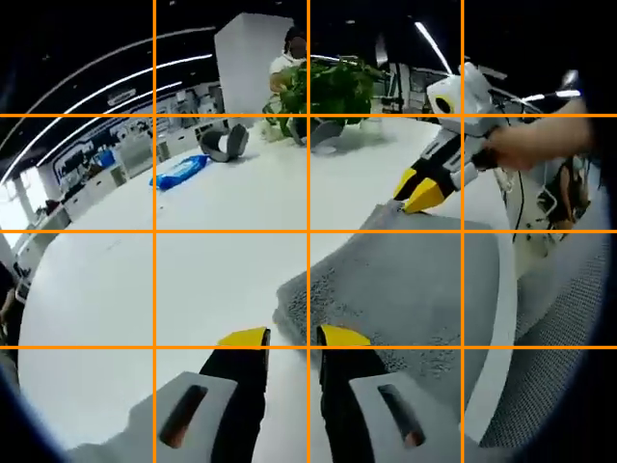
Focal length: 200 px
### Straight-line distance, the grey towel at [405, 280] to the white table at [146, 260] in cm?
Somewhere around 33.3 cm.

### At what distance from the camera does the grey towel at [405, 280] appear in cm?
Estimated at 14.1 cm.

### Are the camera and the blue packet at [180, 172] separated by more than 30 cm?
Yes.

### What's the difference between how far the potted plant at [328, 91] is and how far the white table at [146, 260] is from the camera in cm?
22.4 cm farther.

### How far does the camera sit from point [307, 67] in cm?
44.0 cm, roughly.

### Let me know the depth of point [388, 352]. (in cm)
Close to 10.5 cm.

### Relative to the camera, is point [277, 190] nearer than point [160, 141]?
Yes.

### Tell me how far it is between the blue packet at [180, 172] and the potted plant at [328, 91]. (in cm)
Around 47.9 cm.

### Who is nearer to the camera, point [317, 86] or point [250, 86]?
Closer: point [317, 86]

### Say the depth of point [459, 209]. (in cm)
It's roughly 25.8 cm from the lens.

